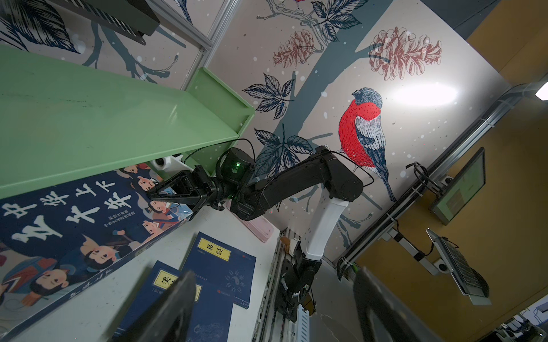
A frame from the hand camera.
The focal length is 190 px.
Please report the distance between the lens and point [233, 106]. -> 54.8 centimeters
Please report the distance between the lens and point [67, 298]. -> 17.6 centimeters
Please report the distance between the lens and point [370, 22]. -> 67.8 centimeters
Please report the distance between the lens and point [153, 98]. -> 37.4 centimeters
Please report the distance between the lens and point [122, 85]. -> 33.3 centimeters
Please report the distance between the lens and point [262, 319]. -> 48.5 centimeters
